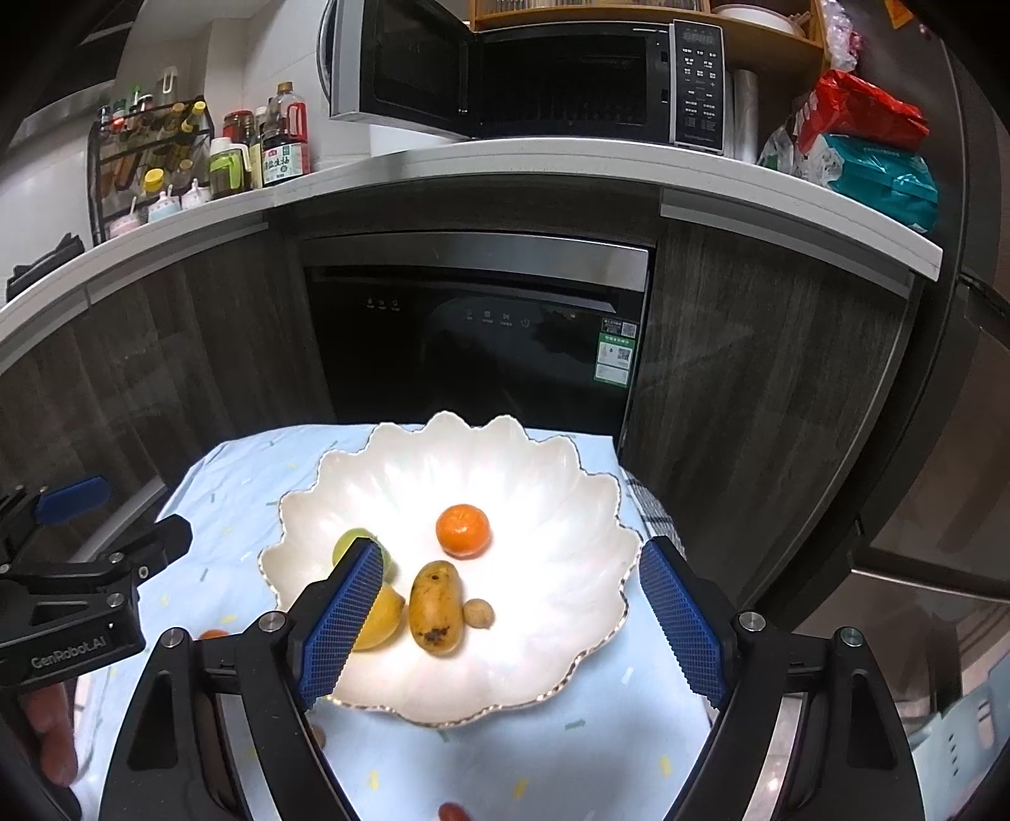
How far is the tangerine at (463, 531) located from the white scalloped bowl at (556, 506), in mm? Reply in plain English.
It comes to 86 mm.
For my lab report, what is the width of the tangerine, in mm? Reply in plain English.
44 mm or so.
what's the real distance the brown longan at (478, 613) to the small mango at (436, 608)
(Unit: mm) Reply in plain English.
approx 38 mm
